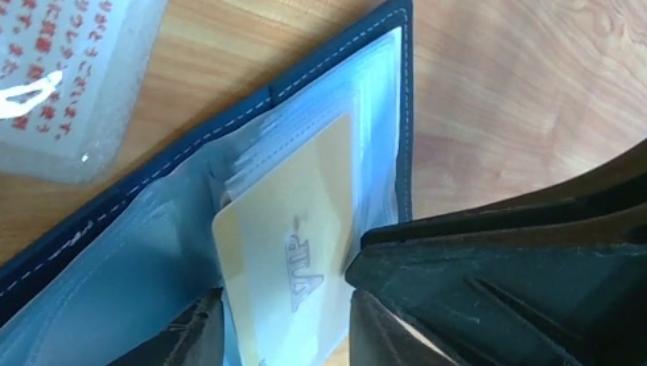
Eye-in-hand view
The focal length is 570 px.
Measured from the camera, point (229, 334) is 15 centimetres away.
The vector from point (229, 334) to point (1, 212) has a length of 7 centimetres.
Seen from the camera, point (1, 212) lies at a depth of 10 centimetres.
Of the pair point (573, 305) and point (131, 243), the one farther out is point (573, 305).
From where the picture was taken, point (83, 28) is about 7 centimetres away.
